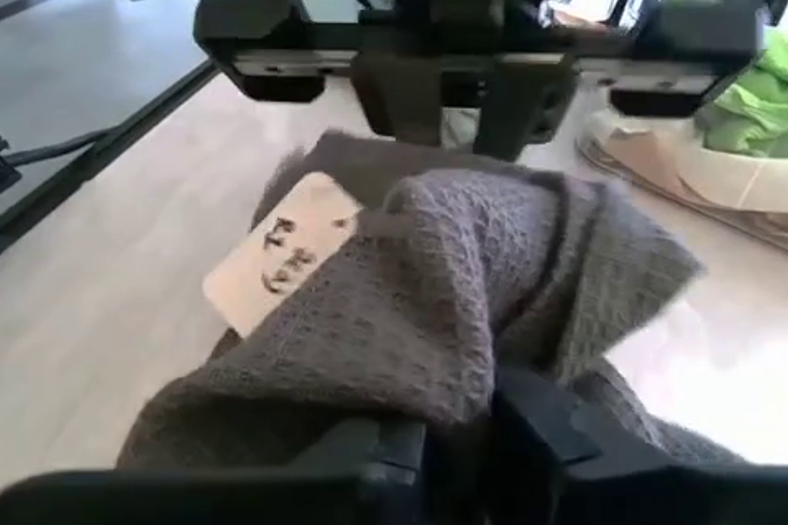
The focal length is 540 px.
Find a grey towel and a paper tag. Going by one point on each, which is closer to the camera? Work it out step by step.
Grey towel: pixel (503, 268), depth ≈ 10.8 cm
Paper tag: pixel (306, 230), depth ≈ 15.5 cm
Comparison: 10.8 < 15.5
Closer: grey towel
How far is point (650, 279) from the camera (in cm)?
11.6
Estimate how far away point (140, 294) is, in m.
0.238
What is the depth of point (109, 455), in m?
0.191
